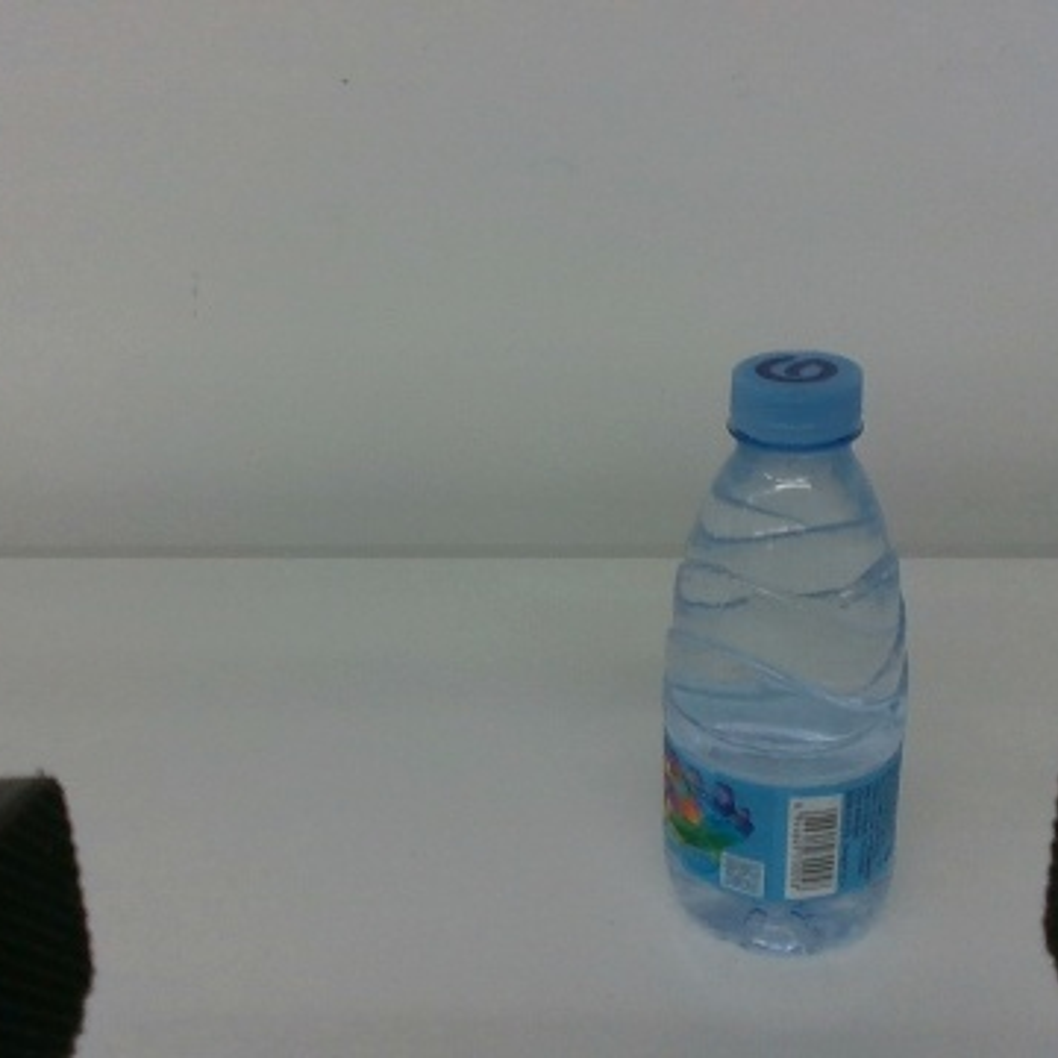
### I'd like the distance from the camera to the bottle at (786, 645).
33.6 cm, roughly.

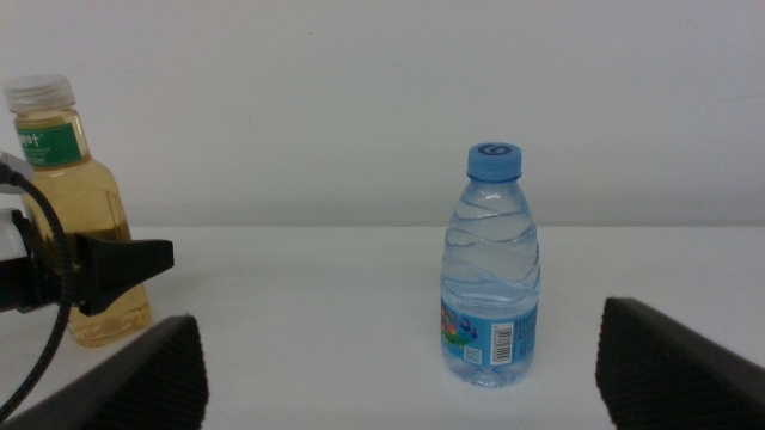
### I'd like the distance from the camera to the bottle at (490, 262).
33.4 cm, roughly.

